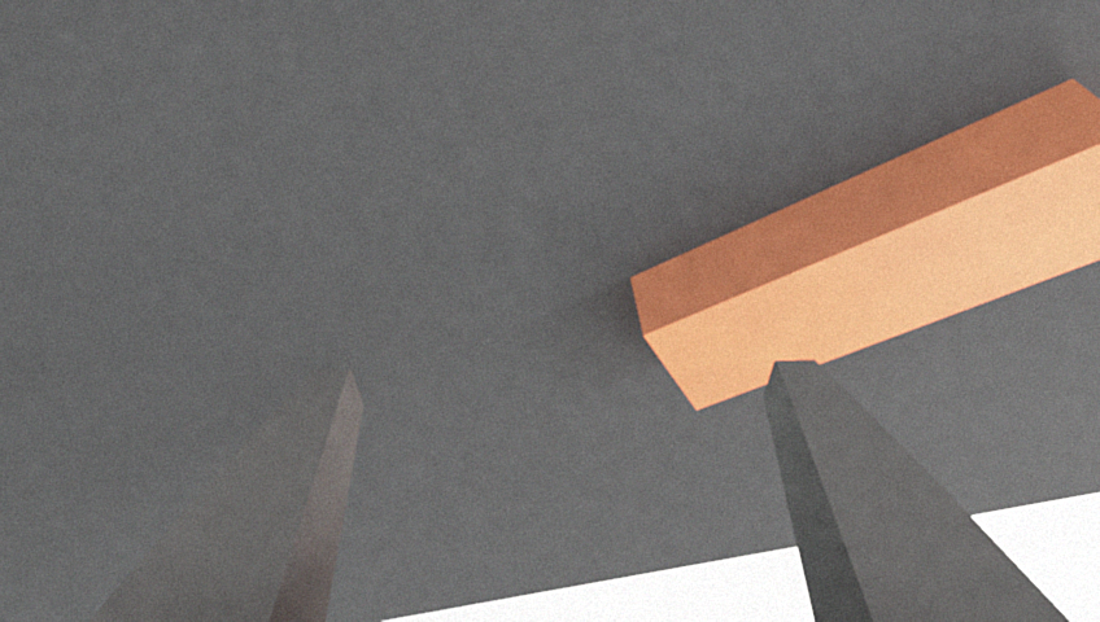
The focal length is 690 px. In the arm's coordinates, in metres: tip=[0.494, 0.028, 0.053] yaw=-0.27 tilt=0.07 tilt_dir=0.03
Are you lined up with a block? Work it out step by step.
Block: at (884, 249)
Where the gripper would land: (543, 198)
Offset right in the picture ≈ 0.069 m
Offset up in the picture ≈ -0.004 m
Picture right, in the arm's axes = (cos(yaw), sin(yaw)) = (cos(-0.27), sin(-0.27)) = (0.964, -0.267)
Picture up, in the arm's axes = (-sin(yaw), cos(yaw)) = (0.267, 0.964)
Move = offset right · picture right + offset up · picture up = 0.069 · (0.964, -0.267) + (-0.004) · (0.267, 0.964) = (0.065, -0.022) m
New position = tip + move = (0.494, 0.028) + (0.065, -0.022) = (0.559, 0.006) m
Distance to move = √(0.065² + (-0.022)²) = 0.069 m
Lined up (within 0.02 m)? 0.069 ≥ 0.02, so no
